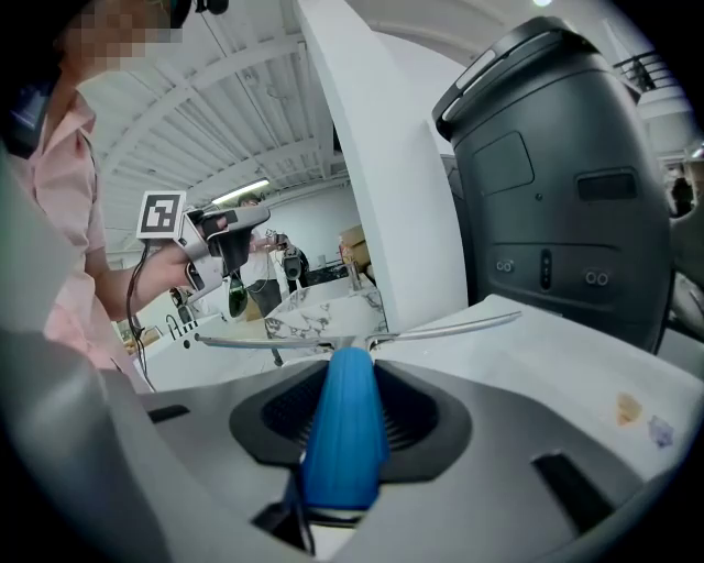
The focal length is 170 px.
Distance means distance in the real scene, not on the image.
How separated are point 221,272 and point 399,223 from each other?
15.15 inches

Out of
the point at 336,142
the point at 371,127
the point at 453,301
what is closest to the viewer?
the point at 371,127

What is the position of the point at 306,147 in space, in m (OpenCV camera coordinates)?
(-0.720, -2.081, 2.178)

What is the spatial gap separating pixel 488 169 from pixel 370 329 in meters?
0.62

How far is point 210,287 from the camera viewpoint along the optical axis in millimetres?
193

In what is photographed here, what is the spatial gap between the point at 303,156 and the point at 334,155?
60.1 centimetres

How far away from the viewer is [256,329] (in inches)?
111.03

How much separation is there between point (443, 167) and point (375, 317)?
53.7cm

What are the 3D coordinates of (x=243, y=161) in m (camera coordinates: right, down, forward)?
(-1.805, -1.973, 2.131)

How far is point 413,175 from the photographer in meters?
0.38

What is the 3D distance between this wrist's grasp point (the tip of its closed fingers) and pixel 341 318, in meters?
0.50

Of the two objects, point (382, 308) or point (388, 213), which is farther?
point (382, 308)

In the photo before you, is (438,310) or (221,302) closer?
(438,310)

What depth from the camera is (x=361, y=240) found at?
172.3 cm

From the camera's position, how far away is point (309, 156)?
261.8cm

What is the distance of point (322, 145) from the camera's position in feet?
6.95

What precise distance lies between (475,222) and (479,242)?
6.0cm

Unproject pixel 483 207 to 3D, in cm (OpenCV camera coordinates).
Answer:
(36.1, -19.8, 36.5)

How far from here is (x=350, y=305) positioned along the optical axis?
59.2cm

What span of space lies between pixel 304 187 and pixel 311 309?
379.7 cm

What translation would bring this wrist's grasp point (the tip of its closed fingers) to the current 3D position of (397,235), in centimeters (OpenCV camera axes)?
(12.1, -16.2, 29.4)

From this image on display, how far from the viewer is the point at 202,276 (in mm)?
184

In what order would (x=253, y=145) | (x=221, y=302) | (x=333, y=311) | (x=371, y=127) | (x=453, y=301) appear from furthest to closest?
(x=221, y=302) > (x=253, y=145) > (x=333, y=311) > (x=453, y=301) > (x=371, y=127)

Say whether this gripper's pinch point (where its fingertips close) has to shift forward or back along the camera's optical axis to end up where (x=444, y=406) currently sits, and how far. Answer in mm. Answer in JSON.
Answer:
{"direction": "back", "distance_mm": 57}

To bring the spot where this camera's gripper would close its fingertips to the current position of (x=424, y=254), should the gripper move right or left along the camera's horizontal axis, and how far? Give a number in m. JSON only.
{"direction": "right", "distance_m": 0.197}

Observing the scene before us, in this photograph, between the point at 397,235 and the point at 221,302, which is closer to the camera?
the point at 397,235

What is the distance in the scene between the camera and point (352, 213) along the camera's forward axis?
12.369 feet
